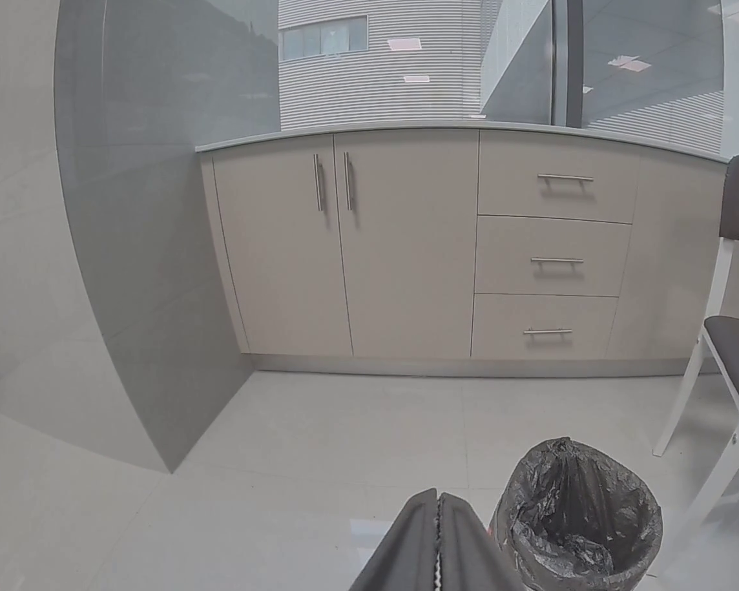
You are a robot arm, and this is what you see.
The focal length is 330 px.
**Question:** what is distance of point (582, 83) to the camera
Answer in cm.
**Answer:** 97.2cm

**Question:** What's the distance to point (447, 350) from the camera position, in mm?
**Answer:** 1007mm

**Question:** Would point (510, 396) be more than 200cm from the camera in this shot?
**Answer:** No

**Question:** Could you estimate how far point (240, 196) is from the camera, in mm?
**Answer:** 952mm

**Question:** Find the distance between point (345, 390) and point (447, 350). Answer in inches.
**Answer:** 14.4in

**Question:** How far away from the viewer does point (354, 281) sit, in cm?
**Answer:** 98.3cm

